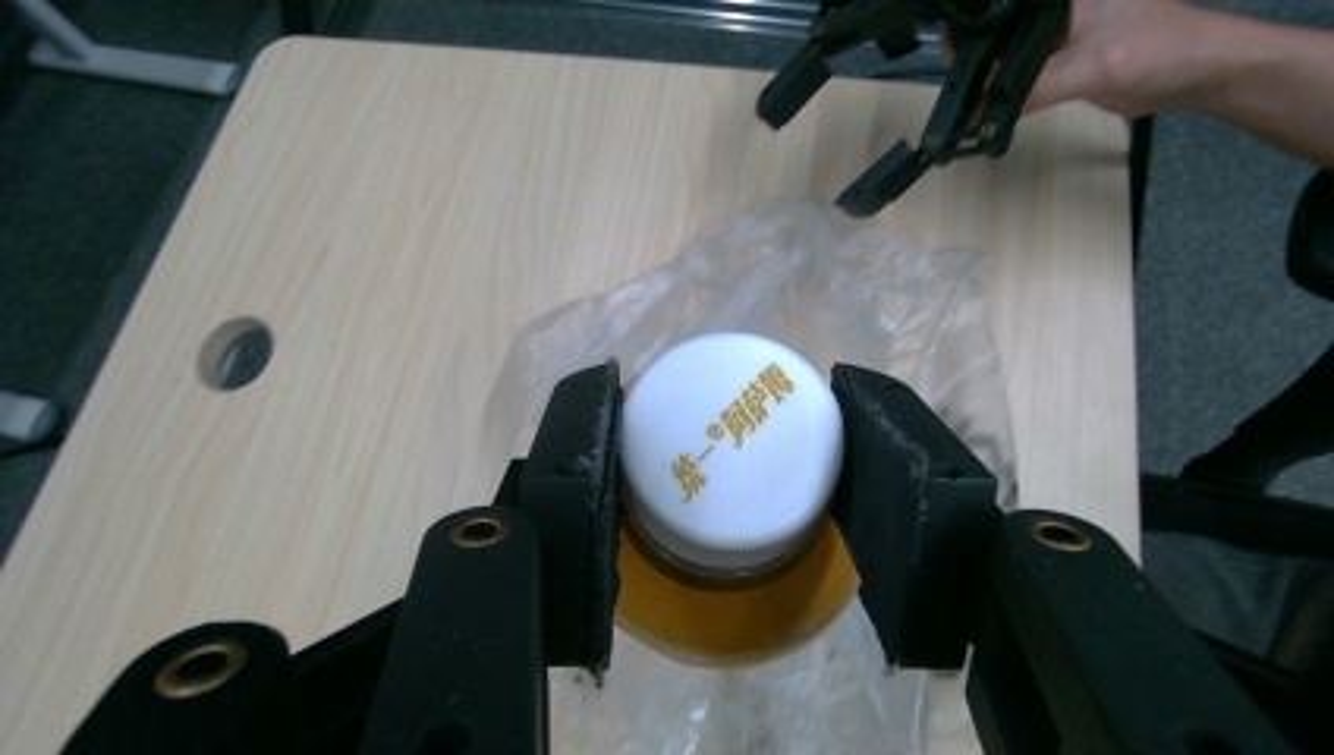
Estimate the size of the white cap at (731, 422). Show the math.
Physical span ~ 3.2 cm
Endpoints: (731, 335), (731, 570)
Apparent span = 570 - 335 = 235 px
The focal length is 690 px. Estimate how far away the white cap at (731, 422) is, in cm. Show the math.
Depth = focal length * physical span / apparent span = 690 * 3.2 / 235 = 9.4 cm
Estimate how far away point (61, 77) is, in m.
1.498
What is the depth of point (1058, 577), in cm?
6.2
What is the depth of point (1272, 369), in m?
0.978
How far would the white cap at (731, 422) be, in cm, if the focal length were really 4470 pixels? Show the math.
Depth = focal length * physical span / apparent span = 4470 * 3.2 / 235 = 60.9 cm
